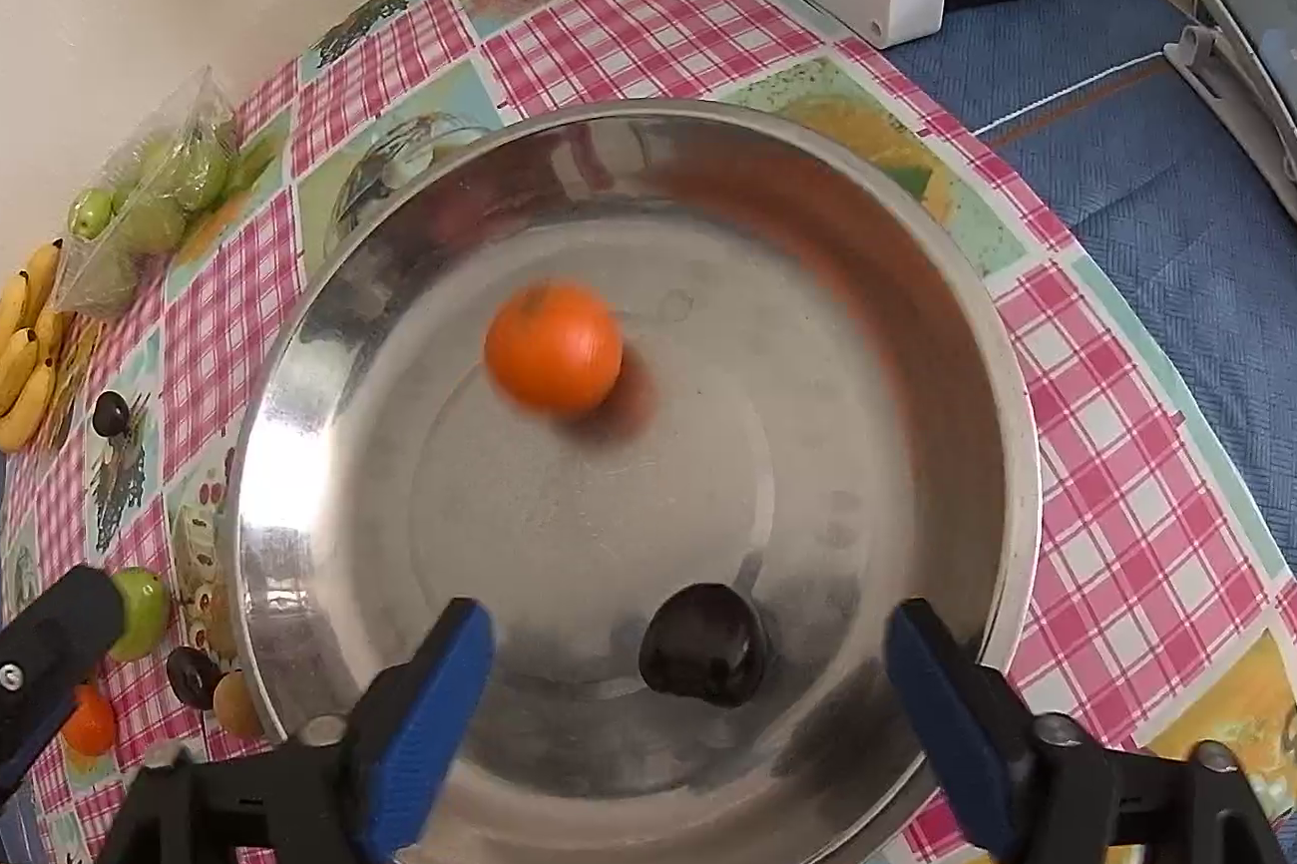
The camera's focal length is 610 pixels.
### Hit the steel plate at pixel (887, 357) sideways toward the farthest side edge of the frame. Which way is that, right or left?
Left

### To spot the steel plate at pixel (887, 357) near the beginning of an edge-to-edge sweep of the photo, should the sweep begin at the right or left edge?
Right

